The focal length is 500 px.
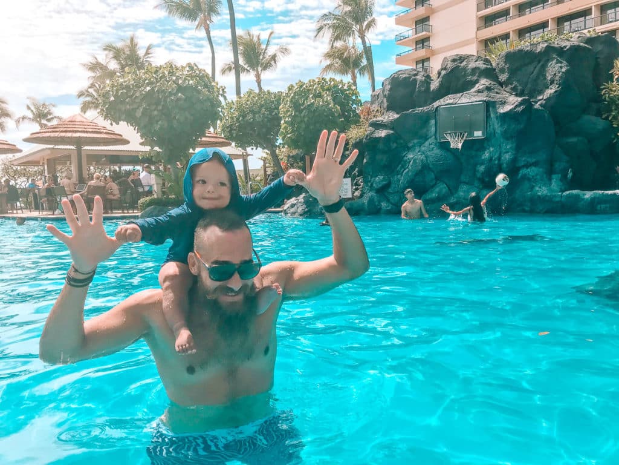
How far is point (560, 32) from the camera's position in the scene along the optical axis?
3800 centimetres

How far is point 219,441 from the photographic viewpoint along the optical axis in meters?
2.45

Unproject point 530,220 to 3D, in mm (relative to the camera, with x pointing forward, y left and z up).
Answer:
(15258, -6733, 378)

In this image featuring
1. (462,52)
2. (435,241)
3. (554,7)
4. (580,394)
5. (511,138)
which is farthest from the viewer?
(462,52)

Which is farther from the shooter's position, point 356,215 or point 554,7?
point 554,7

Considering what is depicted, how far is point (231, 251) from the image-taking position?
81.4 inches

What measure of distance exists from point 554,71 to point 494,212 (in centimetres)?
639

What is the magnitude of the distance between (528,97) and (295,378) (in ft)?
61.3

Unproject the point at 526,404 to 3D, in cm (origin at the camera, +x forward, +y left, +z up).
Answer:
(314, -136, -107)

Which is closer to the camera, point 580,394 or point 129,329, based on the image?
point 129,329

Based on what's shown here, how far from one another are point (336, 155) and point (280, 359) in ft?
8.25

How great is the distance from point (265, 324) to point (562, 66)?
2117 centimetres

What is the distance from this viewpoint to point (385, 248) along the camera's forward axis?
1005 centimetres

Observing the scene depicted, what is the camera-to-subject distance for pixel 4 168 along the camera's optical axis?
46.4 m

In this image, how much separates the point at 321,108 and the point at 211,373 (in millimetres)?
21115

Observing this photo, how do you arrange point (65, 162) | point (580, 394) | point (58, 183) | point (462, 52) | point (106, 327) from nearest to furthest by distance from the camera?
point (106, 327)
point (580, 394)
point (58, 183)
point (65, 162)
point (462, 52)

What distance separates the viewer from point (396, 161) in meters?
20.8

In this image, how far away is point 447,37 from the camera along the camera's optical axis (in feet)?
149

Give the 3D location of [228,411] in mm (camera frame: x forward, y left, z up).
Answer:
(2355, 380, -840)

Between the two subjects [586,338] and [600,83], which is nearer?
[586,338]

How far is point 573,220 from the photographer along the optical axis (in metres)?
14.5

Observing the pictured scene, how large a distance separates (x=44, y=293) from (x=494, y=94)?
18416 millimetres

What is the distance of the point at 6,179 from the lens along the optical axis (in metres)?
21.8
